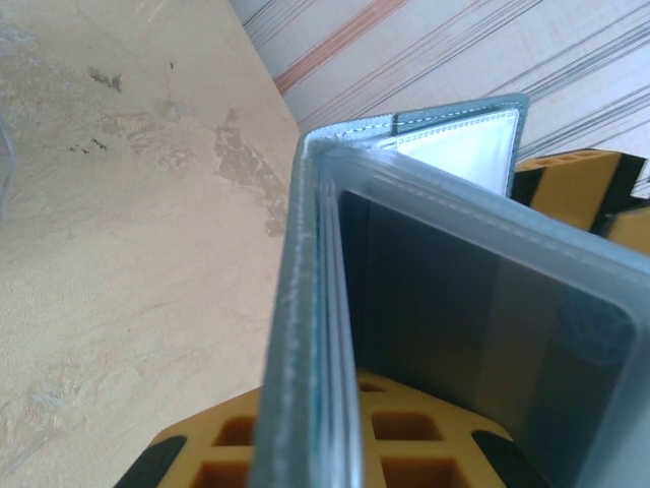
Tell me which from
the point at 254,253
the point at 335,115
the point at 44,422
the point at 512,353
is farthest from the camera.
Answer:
the point at 335,115

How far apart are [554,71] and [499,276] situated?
0.615 meters

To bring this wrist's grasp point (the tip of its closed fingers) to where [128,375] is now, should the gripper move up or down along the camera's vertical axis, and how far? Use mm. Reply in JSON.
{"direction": "down", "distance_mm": 57}

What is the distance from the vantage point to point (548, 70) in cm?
55.5

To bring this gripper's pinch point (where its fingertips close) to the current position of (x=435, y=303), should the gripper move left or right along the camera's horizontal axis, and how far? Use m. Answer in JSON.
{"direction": "right", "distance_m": 0.023}

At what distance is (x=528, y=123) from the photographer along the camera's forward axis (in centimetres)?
58.5

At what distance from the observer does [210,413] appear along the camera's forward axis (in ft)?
0.232

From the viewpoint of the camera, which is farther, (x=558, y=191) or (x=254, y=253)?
(x=254, y=253)

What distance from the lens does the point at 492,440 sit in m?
0.060

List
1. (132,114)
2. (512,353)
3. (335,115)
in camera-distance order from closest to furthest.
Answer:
(512,353) < (132,114) < (335,115)

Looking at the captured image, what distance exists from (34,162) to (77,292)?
0.317 ft

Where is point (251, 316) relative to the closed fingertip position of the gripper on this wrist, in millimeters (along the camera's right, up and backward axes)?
(-69, -39, -292)

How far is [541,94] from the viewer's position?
22.34 inches

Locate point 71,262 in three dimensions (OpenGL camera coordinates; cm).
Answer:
(-16.9, -1.5, -26.7)

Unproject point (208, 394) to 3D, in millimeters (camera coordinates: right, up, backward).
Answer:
(-89, -122, -314)

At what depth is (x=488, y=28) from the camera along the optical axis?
565 millimetres

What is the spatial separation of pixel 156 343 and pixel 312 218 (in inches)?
10.34

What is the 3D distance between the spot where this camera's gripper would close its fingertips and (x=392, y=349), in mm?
18

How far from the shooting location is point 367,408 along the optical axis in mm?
70

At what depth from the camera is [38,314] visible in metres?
0.239

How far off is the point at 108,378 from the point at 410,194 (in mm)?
258

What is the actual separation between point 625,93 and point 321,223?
648 mm

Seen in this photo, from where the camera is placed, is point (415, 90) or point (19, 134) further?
point (415, 90)

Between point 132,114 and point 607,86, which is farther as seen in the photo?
point 607,86

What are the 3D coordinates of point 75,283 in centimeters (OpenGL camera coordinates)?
(-16.5, -2.8, -26.3)

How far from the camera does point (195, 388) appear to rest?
1.003ft
